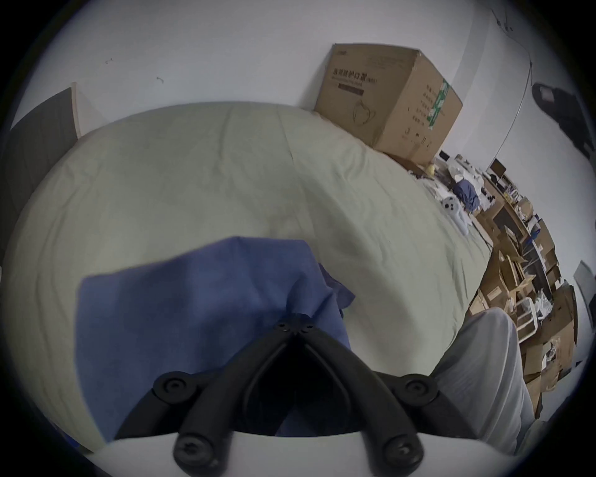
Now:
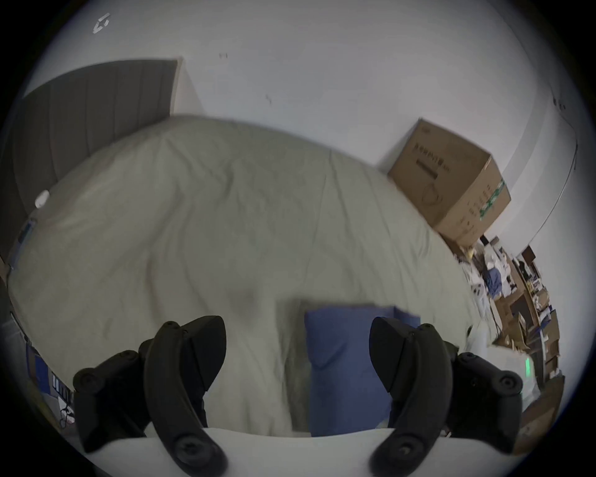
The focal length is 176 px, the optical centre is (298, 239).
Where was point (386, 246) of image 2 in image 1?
[283, 170]
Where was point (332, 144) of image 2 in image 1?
[240, 98]
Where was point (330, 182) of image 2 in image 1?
[215, 129]
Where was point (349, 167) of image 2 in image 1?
[255, 111]
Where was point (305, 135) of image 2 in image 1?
[208, 99]
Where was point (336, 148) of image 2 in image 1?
[246, 100]
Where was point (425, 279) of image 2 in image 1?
[358, 198]
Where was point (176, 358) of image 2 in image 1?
on the gripper
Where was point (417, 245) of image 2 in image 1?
[343, 163]
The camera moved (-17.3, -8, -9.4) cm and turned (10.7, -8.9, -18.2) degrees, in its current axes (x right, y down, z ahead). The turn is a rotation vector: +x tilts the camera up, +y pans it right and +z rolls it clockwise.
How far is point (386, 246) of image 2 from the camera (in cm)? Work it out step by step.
Same point in image 1: (283, 170)
Lens distortion: too large to triangulate
Depth by eye ≈ 41.4 cm
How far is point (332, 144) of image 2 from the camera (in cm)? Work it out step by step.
Same point in image 1: (240, 98)
Lens distortion: too large to triangulate
Depth by eye ≈ 99.8 cm
